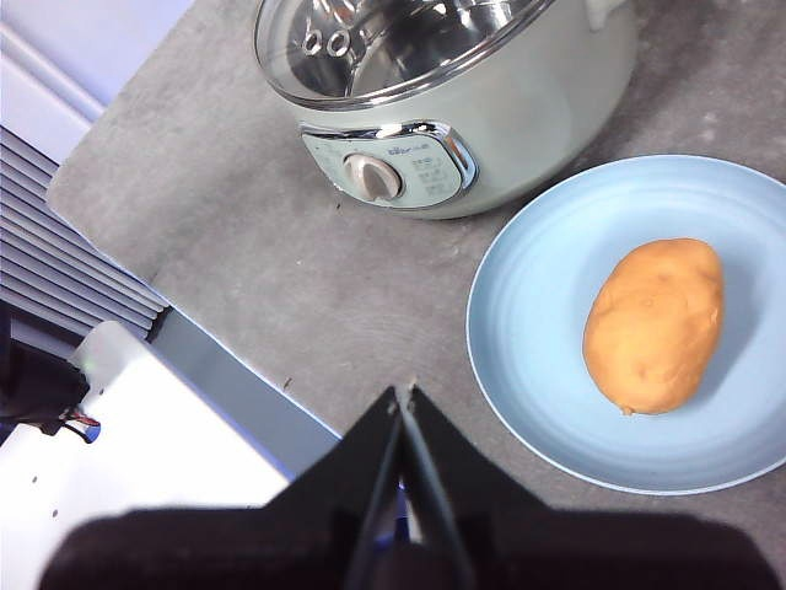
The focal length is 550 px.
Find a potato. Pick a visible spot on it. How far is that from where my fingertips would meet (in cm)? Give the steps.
Where the fingertips would meet: pixel (402, 400), depth ~ 13.4 cm
Potato: pixel (656, 316), depth ~ 26.5 cm
Ahead = object depth - fingertip depth = 26.5 - 13.4 = 13.1 cm
Right of the fingertips ~ 12.1 cm
Down from the fingertips ~ -1.5 cm
Distance = sqrt(ahead**2 + right**2 + down**2) = sqrt(13.1**2 + 12.1**2 + (-1.5)**2) = 17.9 cm
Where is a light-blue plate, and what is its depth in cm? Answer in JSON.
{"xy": [544, 269], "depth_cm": 36.1}
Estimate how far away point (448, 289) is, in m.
0.392
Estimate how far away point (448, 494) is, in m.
0.083
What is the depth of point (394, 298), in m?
0.409
